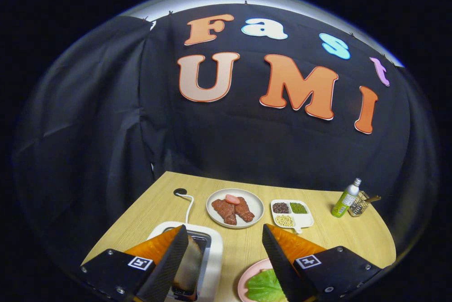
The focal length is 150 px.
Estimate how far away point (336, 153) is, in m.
0.60
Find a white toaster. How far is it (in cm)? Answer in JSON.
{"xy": [213, 262], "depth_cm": 15.9}
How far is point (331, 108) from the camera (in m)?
0.50
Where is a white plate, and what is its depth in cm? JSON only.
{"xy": [215, 215], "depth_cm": 44.6}
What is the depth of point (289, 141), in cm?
63.7
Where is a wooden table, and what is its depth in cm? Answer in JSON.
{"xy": [339, 233], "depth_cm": 36.0}
